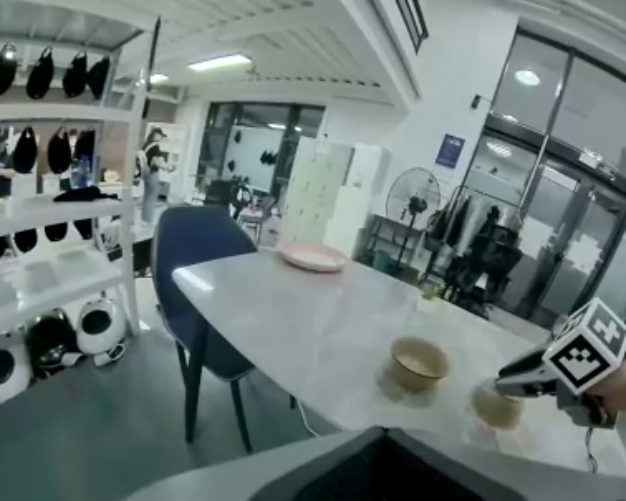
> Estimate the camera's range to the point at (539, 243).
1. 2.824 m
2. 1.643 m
1
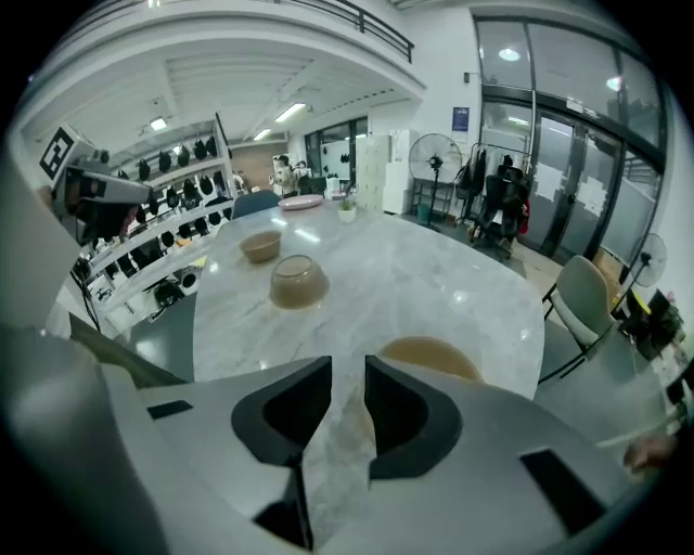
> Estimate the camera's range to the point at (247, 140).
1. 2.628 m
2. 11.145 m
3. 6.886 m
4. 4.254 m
4
